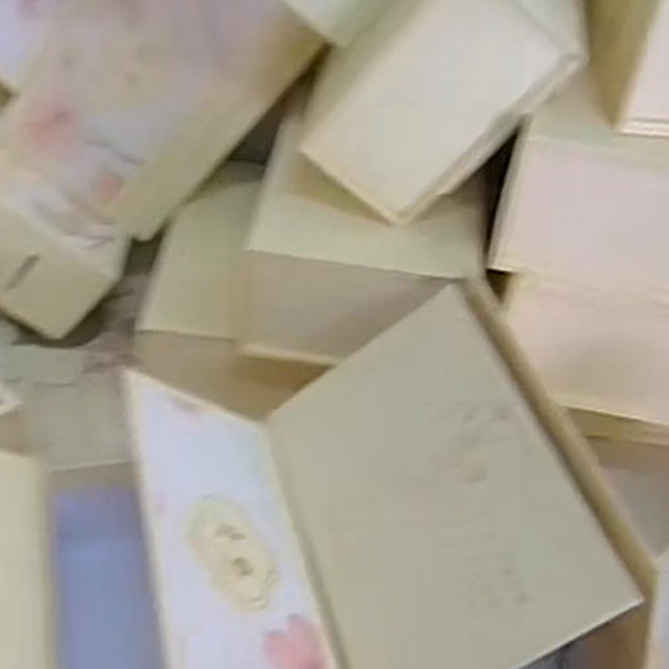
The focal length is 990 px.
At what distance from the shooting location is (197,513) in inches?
13.90

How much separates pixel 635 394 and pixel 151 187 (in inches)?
10.60

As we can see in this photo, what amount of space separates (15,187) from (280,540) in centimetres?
26.0

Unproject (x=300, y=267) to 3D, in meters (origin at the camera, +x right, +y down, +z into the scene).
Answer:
(-0.015, -0.029, 0.439)

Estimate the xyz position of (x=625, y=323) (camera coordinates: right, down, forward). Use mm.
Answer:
(119, -4, 423)

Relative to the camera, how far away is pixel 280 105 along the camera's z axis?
51.7 centimetres

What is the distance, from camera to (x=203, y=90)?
512 mm

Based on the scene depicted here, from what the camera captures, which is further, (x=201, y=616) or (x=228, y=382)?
(x=228, y=382)

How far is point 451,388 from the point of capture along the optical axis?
386 millimetres

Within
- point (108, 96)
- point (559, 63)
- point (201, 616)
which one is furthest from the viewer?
point (108, 96)

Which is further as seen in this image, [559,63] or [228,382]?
[228,382]

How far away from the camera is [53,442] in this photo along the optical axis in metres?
0.49

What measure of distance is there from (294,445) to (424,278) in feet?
0.30

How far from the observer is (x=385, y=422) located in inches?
15.38

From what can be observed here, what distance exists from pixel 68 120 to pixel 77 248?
0.214 ft

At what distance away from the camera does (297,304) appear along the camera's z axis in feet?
1.47

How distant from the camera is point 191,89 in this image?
511 mm

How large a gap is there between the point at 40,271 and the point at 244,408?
13.9 centimetres

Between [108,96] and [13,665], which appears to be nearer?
[13,665]

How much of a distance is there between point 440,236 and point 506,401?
4.06 inches

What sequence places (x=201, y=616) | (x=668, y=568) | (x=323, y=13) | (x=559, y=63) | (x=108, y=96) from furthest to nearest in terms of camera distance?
(x=108, y=96) > (x=323, y=13) > (x=559, y=63) > (x=668, y=568) > (x=201, y=616)

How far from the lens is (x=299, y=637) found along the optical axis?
1.105 feet

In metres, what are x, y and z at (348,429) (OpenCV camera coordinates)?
(0.005, 0.038, 0.396)
